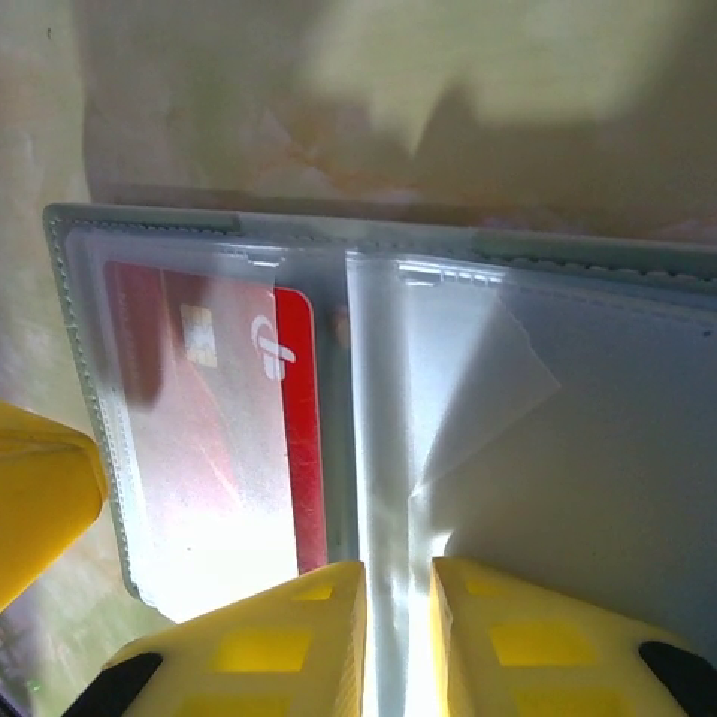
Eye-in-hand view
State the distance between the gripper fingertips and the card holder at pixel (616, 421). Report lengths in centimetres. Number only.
4.5
